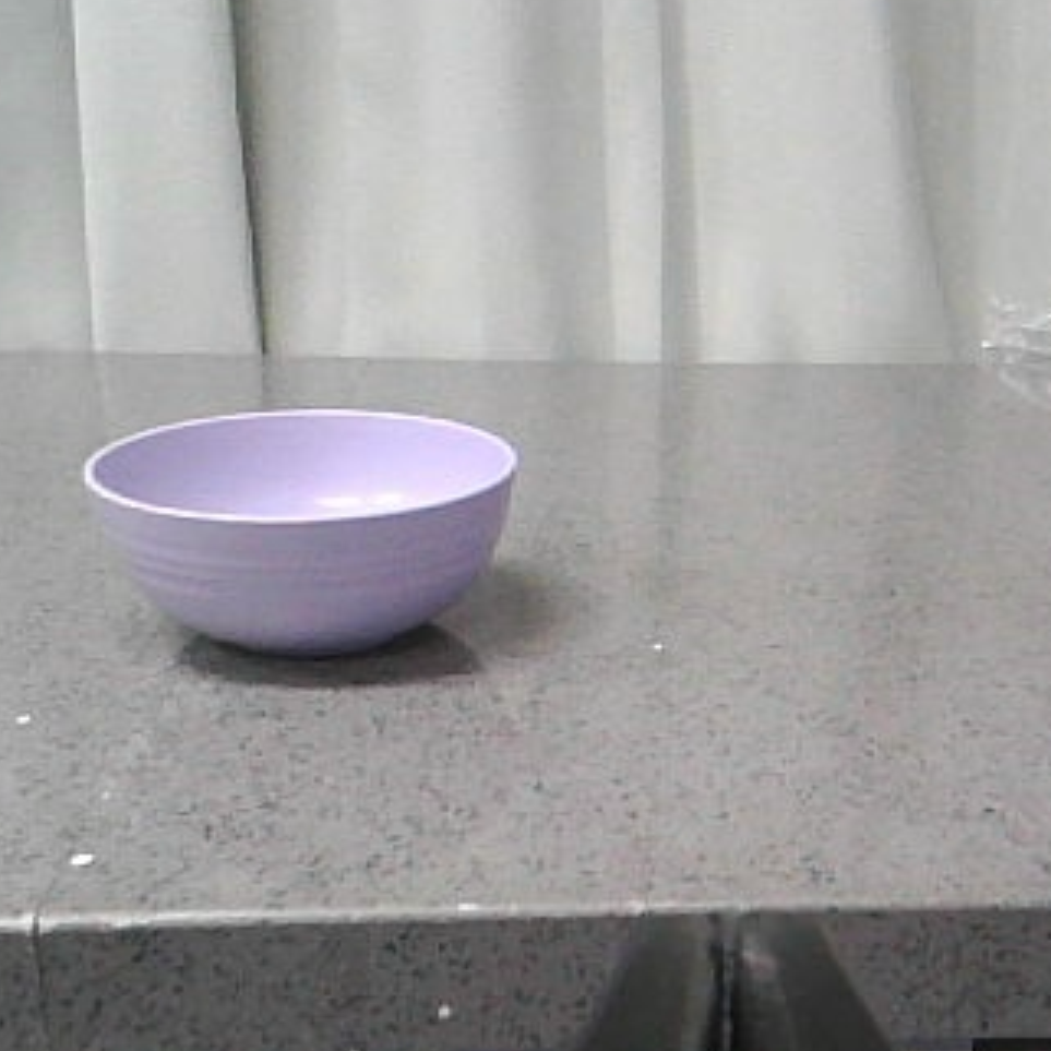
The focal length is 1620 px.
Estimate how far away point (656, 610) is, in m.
0.569
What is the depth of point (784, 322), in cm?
98.9
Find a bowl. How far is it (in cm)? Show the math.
Position in the image: (293, 532)
Opposite edges: (106, 532), (499, 532)
Size in pixels = 499 - 106 = 393 px
True size ≈ 11.5 cm
Distance from the camera = focal length × true size / size in pixels = 1620 × 11.5 / 393 = 47.4 cm
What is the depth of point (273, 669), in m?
0.505
